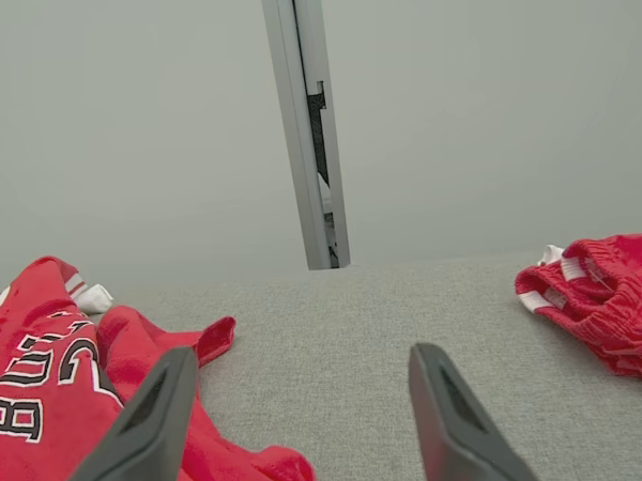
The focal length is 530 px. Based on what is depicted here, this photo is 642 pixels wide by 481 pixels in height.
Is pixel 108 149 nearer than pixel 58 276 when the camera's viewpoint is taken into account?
No

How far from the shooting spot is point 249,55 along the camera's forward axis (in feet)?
2.271

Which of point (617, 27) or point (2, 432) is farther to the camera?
point (617, 27)

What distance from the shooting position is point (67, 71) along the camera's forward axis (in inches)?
27.95

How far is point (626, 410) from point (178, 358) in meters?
0.255

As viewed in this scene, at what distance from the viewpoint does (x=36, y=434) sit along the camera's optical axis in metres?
0.278

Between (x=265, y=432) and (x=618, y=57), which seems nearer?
(x=265, y=432)

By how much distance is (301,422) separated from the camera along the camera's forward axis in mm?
282

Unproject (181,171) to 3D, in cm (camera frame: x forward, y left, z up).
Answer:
(75.6, 19.9, 9.7)

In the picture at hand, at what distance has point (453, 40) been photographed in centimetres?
67.7

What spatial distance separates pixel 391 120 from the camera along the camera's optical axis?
72.1 centimetres

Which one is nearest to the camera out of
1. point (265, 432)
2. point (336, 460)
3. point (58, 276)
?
point (336, 460)

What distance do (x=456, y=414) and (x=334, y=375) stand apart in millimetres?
236

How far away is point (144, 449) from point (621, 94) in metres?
0.757

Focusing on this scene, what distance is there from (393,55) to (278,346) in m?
0.464

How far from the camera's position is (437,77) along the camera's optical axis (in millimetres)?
696

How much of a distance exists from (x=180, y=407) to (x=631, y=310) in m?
0.258

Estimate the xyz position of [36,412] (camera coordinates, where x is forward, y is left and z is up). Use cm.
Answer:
(29.0, 16.2, -9.8)

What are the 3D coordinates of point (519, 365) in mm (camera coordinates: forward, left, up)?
(310, -113, -72)

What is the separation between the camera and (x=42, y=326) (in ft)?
1.157

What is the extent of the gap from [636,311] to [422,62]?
1.604ft

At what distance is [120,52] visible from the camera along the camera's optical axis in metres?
0.698

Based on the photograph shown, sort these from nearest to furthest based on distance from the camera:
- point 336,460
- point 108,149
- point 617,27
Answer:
point 336,460 < point 617,27 < point 108,149
